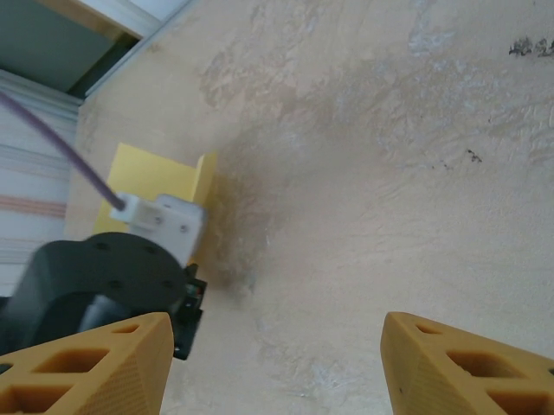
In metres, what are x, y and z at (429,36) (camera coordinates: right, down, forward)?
(0.116, -0.126, 0.253)

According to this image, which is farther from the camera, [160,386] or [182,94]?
[182,94]

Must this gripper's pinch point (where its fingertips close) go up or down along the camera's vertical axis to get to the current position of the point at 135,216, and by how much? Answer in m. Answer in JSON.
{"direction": "up", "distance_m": 0.026}

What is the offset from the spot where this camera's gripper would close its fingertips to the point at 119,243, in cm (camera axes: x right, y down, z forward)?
(-8.4, -1.4, 8.8)

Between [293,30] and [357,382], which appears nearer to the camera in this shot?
[357,382]

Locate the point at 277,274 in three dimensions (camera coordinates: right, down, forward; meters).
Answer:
(0.002, 0.063, 0.310)

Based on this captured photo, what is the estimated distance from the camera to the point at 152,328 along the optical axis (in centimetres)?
8.1

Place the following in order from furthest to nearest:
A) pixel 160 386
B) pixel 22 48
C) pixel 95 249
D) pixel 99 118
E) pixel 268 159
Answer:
1. pixel 22 48
2. pixel 99 118
3. pixel 268 159
4. pixel 95 249
5. pixel 160 386

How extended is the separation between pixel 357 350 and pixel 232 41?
0.367 meters

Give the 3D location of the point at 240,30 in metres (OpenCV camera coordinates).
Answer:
(-0.042, -0.211, 0.409)

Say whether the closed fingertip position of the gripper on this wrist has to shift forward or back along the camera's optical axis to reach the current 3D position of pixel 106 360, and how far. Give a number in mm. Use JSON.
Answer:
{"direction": "back", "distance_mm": 27}

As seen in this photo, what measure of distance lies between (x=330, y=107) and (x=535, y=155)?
0.517 ft

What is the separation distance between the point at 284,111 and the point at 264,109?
0.097 feet

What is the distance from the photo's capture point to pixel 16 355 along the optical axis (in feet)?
0.224

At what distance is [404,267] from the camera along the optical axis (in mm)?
237

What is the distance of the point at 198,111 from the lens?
0.440m

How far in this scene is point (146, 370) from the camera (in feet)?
0.257

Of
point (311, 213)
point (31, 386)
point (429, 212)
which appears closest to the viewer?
point (31, 386)

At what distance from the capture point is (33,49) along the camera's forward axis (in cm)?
78.8

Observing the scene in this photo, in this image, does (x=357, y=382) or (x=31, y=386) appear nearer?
(x=31, y=386)

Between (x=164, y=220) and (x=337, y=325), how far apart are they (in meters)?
0.155

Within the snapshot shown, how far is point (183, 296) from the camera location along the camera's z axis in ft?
0.576

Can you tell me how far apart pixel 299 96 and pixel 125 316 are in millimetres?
252

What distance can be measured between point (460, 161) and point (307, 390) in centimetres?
20.7

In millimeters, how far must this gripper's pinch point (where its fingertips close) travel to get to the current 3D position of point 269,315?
224

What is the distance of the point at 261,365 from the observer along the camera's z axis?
0.305m

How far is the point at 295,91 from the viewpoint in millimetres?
333
